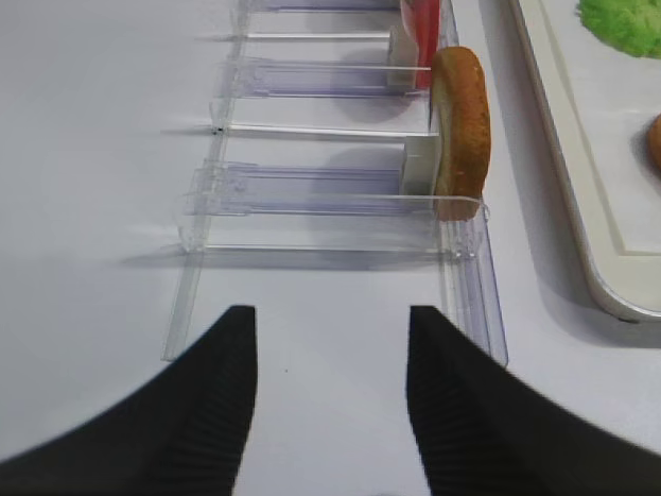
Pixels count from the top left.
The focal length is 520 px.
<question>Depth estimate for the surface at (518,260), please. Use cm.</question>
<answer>32.1 centimetres.</answer>
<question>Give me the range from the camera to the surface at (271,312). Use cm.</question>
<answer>30.5 centimetres.</answer>
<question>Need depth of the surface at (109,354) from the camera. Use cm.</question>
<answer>29.3 centimetres.</answer>
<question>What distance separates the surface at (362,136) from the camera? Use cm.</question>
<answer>37.7 centimetres.</answer>
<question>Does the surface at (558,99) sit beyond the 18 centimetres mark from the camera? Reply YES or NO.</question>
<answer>YES.</answer>
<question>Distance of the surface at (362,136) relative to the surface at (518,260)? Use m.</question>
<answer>0.140 metres.</answer>
